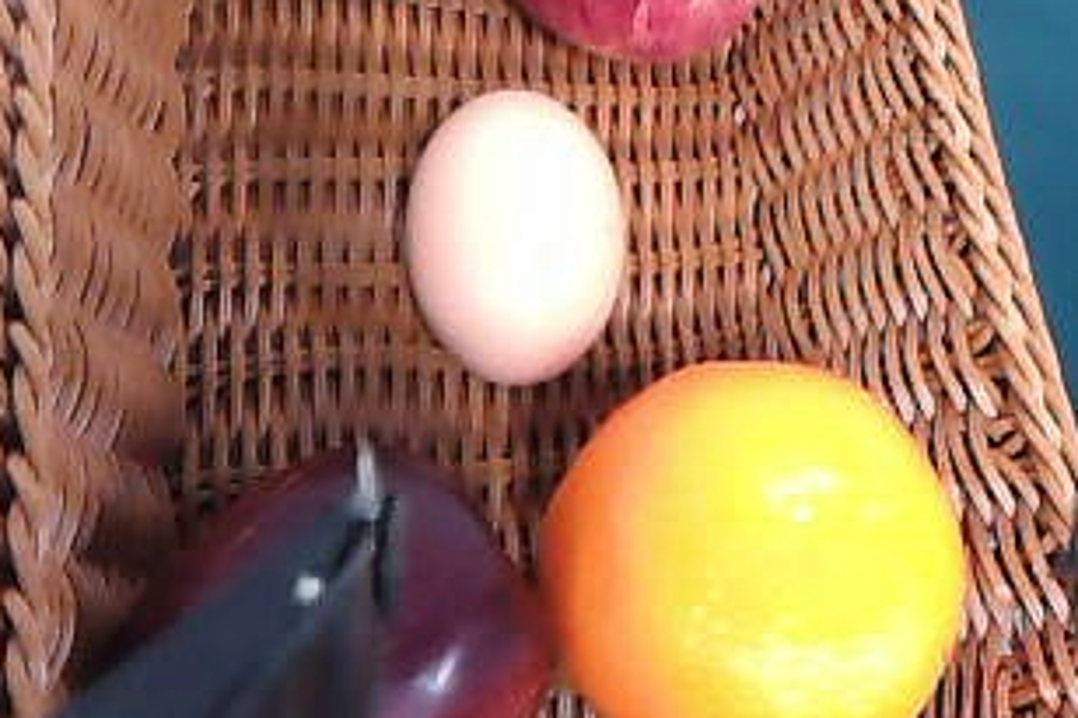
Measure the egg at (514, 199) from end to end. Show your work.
True span ≈ 5.9 cm
Opposite edges: (514, 92), (514, 383)
Span in pixels = 383 - 92 = 291 px
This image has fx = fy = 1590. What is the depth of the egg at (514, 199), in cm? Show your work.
Depth = focal length · true span / span in pixels = 1590 · 5.9 / 291 = 32.2 cm
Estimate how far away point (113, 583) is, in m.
0.263
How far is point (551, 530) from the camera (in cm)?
28.7
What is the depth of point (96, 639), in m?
0.253
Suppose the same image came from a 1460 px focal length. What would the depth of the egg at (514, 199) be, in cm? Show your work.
Depth = focal length · true span / span in pixels = 1460 · 5.9 / 291 = 29.6 cm
